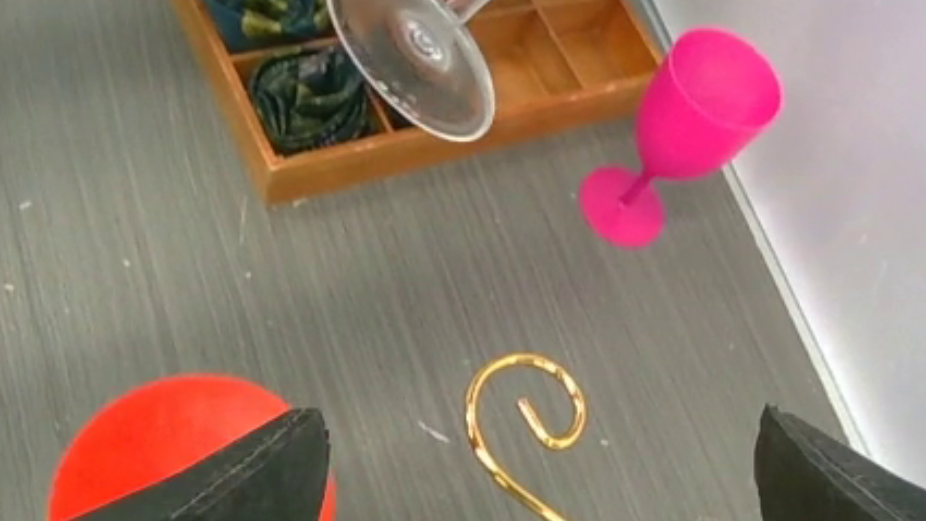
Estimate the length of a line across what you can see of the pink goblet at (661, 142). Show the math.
True size ≈ 18.2 cm
Edge pixels: (587, 217), (755, 49)
Size in the image = sqrt((755 - 587)^2 + (217 - 49)^2) = 238 px
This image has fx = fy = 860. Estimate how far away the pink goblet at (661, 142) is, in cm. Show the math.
Distance from the camera = focal length * true size / size in the image = 860 * 18.2 / 238 = 65.8 cm
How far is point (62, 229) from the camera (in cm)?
53.1
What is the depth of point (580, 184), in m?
0.695
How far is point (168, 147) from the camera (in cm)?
57.9
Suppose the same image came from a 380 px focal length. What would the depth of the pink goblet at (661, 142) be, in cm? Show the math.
Distance from the camera = focal length * true size / size in the image = 380 * 18.2 / 238 = 29.1 cm
